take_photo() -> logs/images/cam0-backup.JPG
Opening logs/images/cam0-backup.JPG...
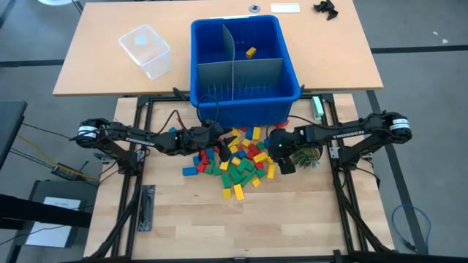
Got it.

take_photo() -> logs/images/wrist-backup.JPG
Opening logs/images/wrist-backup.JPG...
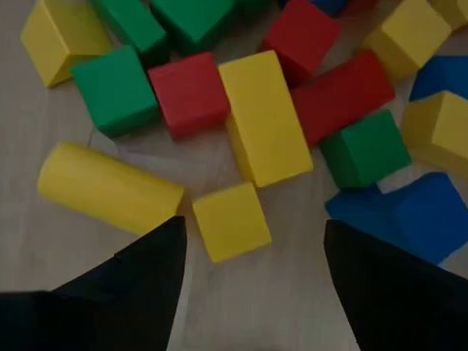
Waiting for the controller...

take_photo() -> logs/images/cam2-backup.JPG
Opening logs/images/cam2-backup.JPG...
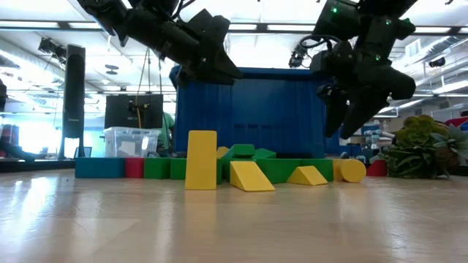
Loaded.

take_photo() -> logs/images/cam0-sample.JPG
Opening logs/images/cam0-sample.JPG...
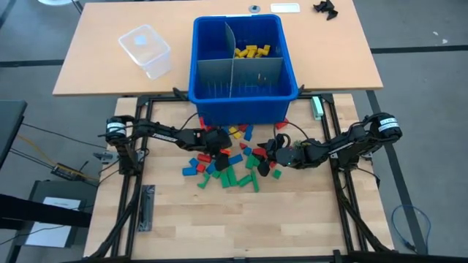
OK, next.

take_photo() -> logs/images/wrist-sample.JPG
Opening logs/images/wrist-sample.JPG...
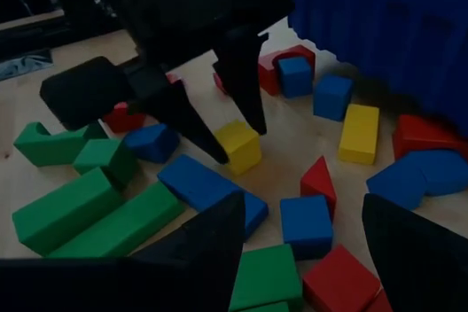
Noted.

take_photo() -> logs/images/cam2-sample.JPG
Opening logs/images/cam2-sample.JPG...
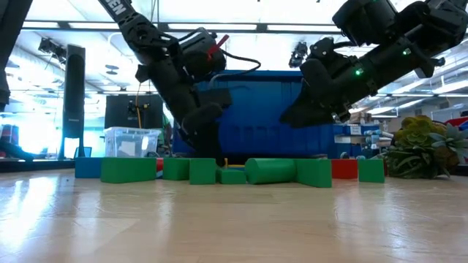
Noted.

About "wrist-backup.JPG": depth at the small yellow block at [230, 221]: 144 mm
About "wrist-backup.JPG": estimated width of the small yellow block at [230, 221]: 30 mm
